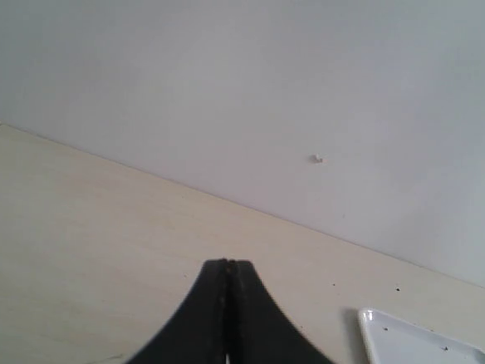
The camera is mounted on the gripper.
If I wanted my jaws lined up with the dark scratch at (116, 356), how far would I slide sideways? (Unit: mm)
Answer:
96 millimeters to the left.
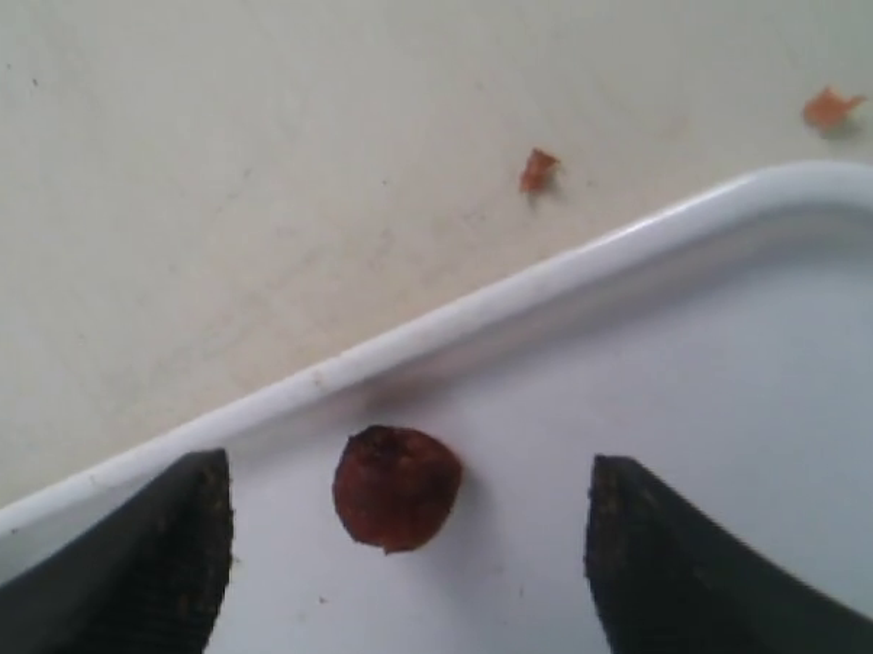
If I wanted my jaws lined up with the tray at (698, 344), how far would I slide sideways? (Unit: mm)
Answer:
52 millimeters to the right.
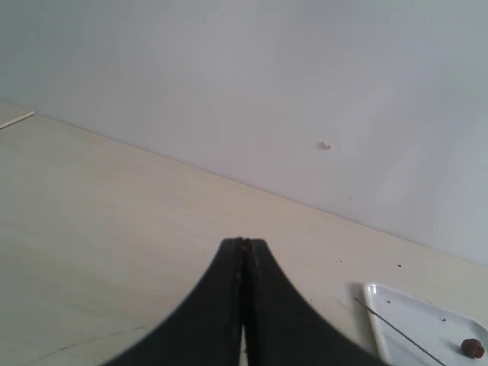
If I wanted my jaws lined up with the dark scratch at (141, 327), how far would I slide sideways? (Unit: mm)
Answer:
96 millimeters to the left.
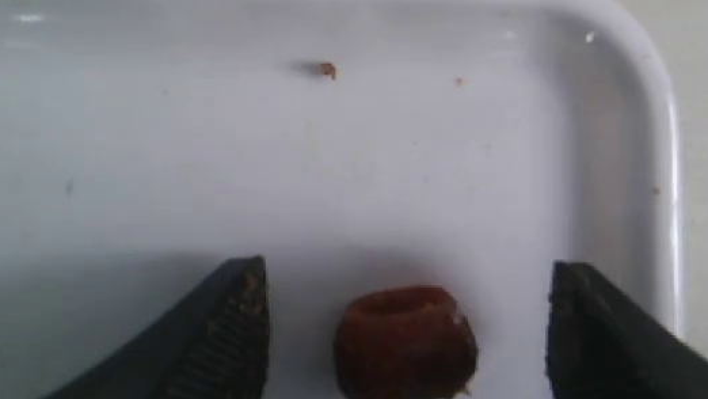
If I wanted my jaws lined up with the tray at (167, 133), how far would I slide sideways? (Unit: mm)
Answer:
47 millimeters to the left.
